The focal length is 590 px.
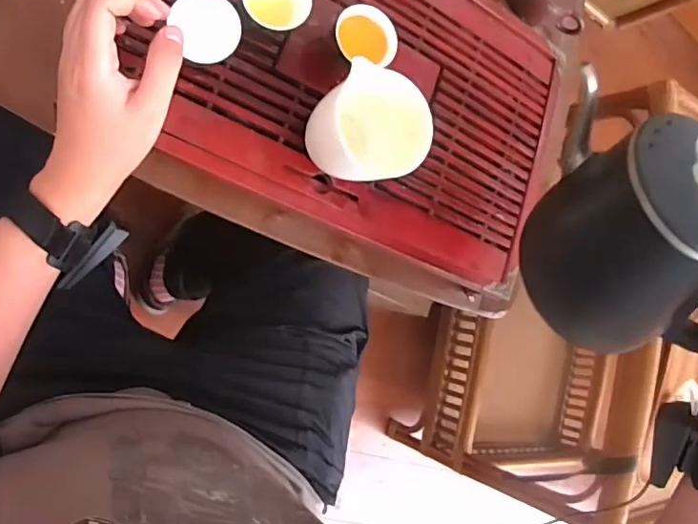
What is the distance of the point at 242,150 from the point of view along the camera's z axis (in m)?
0.437

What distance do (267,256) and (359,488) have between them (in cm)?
86.9

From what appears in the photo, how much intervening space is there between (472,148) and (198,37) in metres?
0.276

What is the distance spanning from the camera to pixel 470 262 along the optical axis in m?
0.534

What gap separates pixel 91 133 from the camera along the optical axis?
326mm

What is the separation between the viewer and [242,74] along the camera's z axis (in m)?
0.434

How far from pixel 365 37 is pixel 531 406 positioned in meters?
1.087

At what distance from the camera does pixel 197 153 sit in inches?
16.76

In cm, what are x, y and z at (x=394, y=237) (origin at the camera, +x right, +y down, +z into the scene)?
(3.8, -2.0, 49.5)

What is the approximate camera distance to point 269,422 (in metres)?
0.559

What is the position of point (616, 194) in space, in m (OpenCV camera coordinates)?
(0.179, -0.042, 0.362)

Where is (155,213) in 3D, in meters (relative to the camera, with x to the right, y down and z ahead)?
(-0.411, -0.099, 1.205)

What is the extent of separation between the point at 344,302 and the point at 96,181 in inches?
13.81

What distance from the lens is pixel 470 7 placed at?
0.527 metres

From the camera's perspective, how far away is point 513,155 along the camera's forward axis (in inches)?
21.83

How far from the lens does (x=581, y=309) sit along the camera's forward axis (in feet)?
1.320
